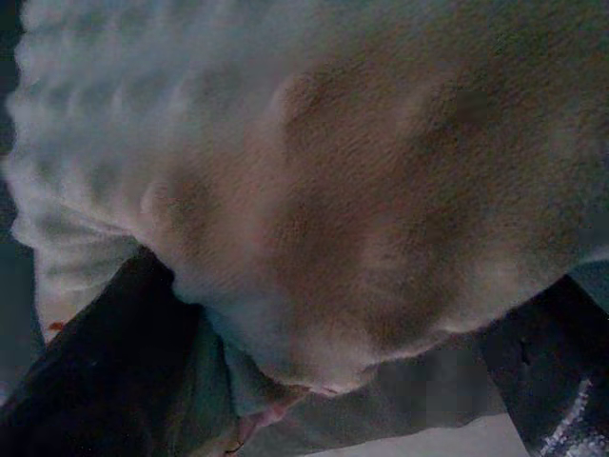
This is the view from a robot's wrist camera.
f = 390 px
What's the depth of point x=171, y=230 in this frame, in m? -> 0.063m
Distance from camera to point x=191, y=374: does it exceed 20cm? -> No
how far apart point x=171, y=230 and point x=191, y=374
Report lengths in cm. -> 3.2cm
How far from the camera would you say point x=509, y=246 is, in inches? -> 2.2in
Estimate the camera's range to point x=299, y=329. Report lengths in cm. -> 6.4cm
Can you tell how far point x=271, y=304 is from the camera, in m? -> 0.064m
